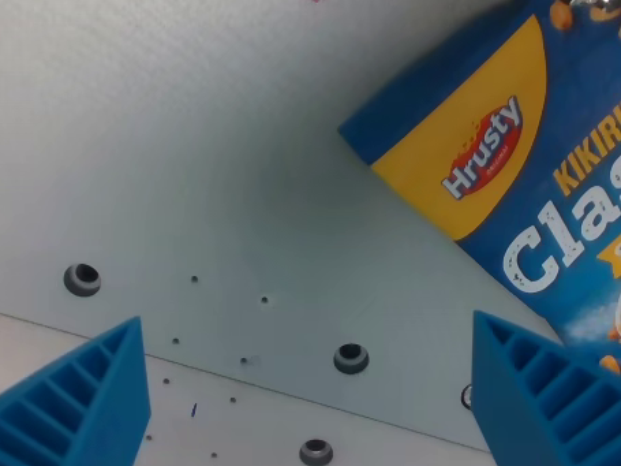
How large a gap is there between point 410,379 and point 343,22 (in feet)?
0.634

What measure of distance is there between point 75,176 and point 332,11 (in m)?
0.146

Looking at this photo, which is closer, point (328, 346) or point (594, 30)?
point (594, 30)

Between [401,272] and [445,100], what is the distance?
0.109 metres

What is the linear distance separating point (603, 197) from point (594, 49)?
0.216 ft

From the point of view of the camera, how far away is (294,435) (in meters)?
0.466

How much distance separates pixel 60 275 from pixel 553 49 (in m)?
0.259

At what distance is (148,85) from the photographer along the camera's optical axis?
0.391 m

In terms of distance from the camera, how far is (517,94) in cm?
35.0

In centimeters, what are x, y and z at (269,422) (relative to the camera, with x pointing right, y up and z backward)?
(-2.3, -10.7, -46.3)

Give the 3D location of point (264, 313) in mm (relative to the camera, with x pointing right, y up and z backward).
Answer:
(-25, -43, -436)

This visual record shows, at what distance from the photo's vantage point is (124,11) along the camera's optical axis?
378 millimetres

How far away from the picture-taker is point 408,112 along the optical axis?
1.167 ft

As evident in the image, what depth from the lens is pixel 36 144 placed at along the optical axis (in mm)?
400

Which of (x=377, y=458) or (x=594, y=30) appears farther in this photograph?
(x=377, y=458)

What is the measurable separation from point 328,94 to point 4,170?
0.161 meters

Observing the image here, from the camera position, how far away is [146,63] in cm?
38.7

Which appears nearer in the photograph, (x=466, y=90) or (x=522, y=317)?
(x=466, y=90)

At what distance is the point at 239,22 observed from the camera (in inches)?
15.00

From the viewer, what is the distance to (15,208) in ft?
1.351

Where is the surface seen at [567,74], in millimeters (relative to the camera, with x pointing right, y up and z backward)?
(105, 64, -347)
